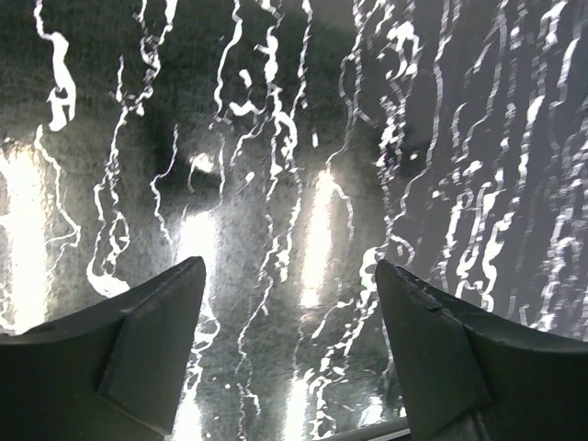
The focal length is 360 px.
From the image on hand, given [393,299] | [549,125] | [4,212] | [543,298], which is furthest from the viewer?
[543,298]

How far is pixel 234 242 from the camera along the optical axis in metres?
0.271

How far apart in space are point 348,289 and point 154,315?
0.248m

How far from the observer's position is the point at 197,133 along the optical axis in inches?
9.51

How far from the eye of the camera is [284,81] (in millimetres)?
258

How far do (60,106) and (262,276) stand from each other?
176 millimetres

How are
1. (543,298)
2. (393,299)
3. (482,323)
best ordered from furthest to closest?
(543,298)
(393,299)
(482,323)

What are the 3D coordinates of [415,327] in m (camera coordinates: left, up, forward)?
(-0.036, -0.031, 0.107)

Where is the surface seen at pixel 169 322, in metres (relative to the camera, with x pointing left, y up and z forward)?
(0.039, -0.030, 0.111)

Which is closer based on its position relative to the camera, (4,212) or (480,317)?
(480,317)

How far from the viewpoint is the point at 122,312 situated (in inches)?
3.49

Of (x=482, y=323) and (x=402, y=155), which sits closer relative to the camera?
(x=482, y=323)

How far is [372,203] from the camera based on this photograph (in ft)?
1.040

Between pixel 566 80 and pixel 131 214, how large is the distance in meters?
0.461

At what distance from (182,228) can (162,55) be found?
112 mm

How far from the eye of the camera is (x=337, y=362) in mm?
344

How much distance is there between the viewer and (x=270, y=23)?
245 millimetres

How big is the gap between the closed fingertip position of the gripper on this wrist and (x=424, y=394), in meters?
0.069

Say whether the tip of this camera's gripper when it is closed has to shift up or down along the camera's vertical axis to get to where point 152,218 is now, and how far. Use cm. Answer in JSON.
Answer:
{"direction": "up", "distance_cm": 2.3}

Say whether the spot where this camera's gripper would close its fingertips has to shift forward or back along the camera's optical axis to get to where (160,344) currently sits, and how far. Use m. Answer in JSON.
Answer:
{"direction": "back", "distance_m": 0.046}

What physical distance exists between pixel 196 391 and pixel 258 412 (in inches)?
2.60

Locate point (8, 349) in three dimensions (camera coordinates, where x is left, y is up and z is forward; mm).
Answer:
(40, -18, 50)

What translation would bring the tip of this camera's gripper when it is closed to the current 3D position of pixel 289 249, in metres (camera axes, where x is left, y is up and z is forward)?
(0.003, -0.001, 0.143)

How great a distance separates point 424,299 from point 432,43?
0.280 meters

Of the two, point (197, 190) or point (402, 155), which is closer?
point (197, 190)

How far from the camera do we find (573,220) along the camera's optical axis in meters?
0.463

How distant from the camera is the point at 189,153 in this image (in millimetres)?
242
